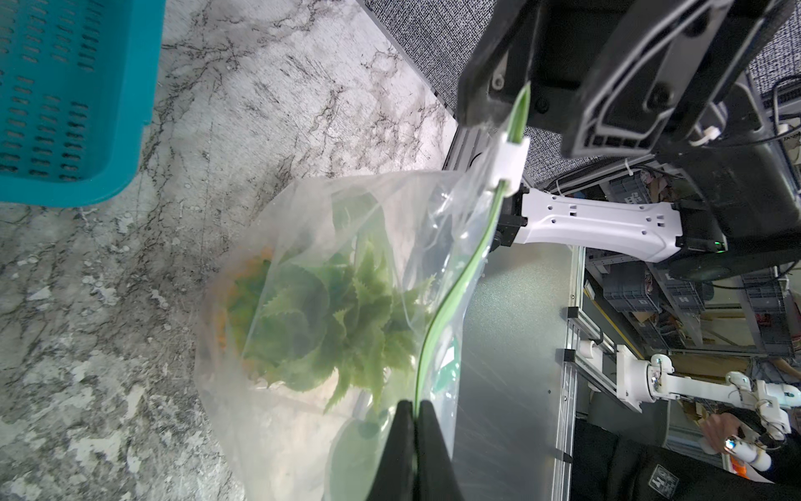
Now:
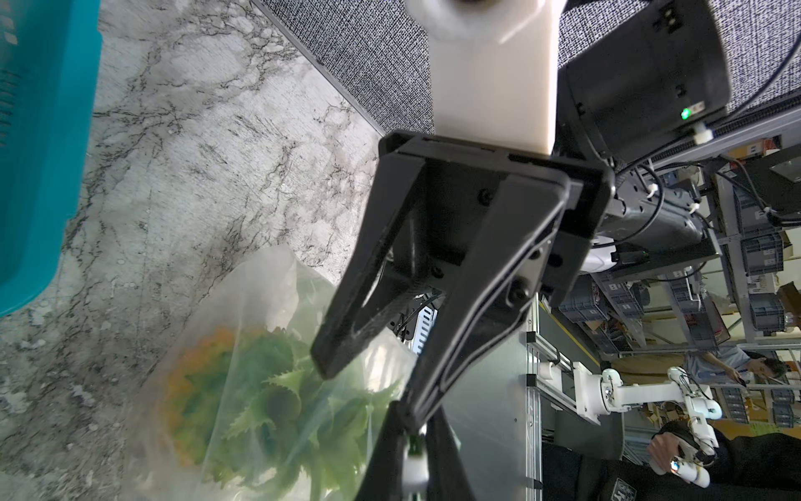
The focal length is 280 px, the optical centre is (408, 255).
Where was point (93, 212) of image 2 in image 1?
[164, 138]
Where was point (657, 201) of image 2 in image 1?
moved
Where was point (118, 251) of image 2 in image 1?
[185, 176]
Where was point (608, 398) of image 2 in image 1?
[654, 385]
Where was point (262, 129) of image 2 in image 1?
[311, 71]
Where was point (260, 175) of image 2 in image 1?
[309, 117]
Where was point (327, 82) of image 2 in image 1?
[375, 26]
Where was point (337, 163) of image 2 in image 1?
[382, 111]
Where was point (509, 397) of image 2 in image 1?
[544, 368]
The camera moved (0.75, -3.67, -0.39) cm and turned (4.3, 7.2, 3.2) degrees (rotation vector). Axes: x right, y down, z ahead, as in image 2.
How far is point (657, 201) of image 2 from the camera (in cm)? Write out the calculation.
Same point in image 1: it moved, so can't triangulate
Depth by eye ≈ 27.1 cm
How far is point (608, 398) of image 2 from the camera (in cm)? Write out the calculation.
Same point in image 1: (654, 385)
Lens distortion: small, but non-square pixels can throw off triangulation
Depth by eye ≈ 85.2 cm
